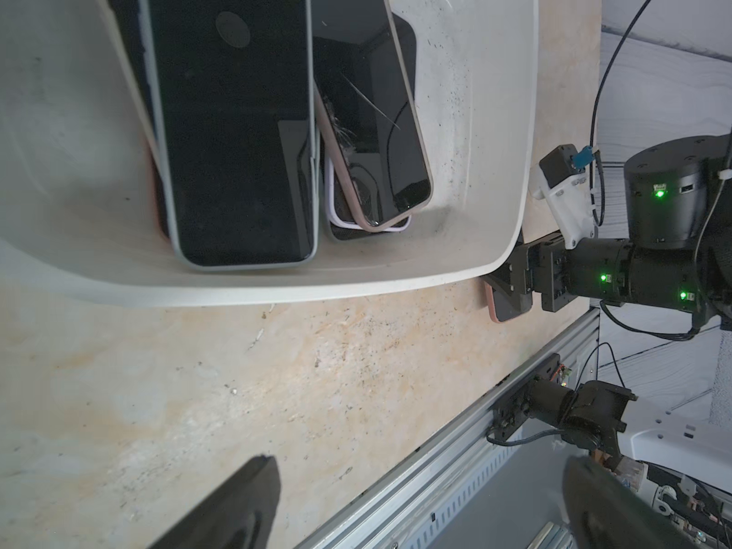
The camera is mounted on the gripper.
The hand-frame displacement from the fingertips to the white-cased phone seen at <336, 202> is 5.3 cm left, 3.9 cm up and 16.2 cm forward.
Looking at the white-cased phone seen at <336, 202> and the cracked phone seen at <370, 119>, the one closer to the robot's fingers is the white-cased phone.
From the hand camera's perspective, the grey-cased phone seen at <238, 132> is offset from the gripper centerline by 8.3 cm up.
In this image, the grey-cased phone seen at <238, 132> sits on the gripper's left.
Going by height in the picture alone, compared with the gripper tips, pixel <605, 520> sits lower.
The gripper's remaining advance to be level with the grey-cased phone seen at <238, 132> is 12.0 cm.
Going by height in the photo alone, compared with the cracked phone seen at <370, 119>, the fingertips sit lower.
